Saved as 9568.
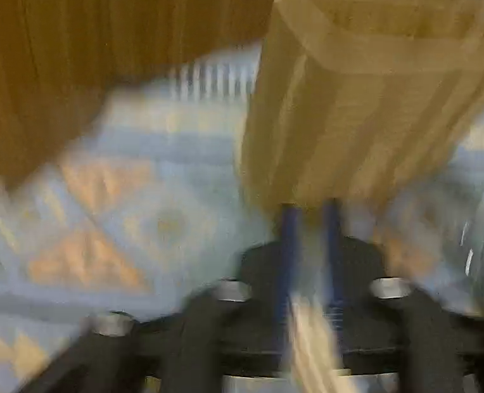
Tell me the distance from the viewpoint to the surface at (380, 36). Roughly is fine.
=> It's roughly 0.24 m from the lens.
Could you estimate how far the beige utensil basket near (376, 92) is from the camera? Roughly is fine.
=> I'd estimate 0.18 m.
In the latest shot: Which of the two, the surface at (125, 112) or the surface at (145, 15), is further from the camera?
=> It's the surface at (145, 15).
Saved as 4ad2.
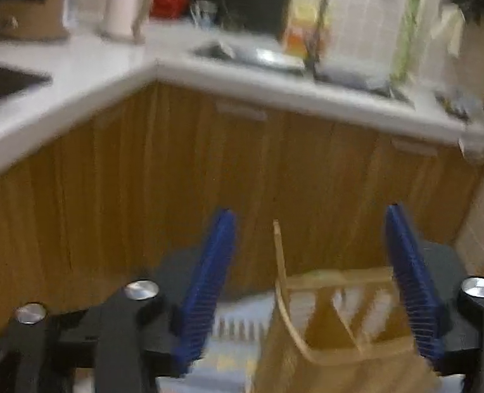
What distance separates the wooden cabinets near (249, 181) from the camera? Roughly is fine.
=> Roughly 1.14 m from the viewpoint.
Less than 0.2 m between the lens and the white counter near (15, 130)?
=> No
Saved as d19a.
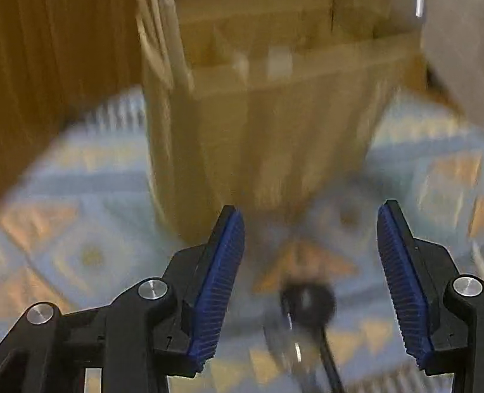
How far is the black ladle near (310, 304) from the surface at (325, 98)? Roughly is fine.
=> Around 0.14 m, point to point.
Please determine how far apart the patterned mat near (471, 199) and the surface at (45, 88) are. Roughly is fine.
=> I'd say 1.08 m.
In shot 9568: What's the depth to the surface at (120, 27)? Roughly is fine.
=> Roughly 1.07 m from the viewpoint.
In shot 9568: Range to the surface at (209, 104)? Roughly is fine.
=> The surface at (209, 104) sits about 0.33 m away.
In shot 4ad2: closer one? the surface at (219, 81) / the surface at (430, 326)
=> The nearer one is the surface at (430, 326).
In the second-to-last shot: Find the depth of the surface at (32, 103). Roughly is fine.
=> Looks like 0.57 m.
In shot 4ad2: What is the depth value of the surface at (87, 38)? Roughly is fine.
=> Around 1.12 m.
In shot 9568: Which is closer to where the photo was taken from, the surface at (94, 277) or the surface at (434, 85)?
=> The surface at (434, 85) is closest.
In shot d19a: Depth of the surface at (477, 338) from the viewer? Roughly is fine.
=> It's about 0.06 m away.
